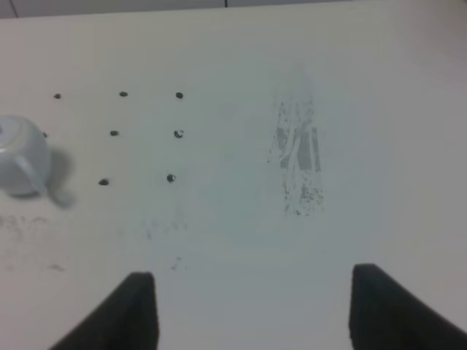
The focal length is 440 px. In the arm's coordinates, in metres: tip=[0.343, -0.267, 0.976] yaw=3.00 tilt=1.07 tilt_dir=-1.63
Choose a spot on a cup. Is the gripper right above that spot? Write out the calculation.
Cup: pixel (25, 152)
Where the gripper would land: below the picture
Offset right in the picture ≈ -0.231 m
Offset up in the picture ≈ 0.235 m
Picture right, in the arm's axes = (cos(yaw), sin(yaw)) = (cos(3.00), sin(3.00)) = (-0.990, 0.141)
Picture up, in the arm's axes = (-sin(yaw), cos(yaw)) = (-0.141, -0.990)
Move = offset right × picture right + offset up × picture up = -0.231 × (-0.990, 0.141) + 0.235 × (-0.141, -0.990) = (0.196, -0.265) m
Goal = tip + move = (0.343, -0.267) + (0.196, -0.265) = (0.539, -0.532) m
Distance to move = √(0.196² + (-0.265)²) = 0.330 m
Lined up (within 0.02 m)? 0.330 ≥ 0.02, so no
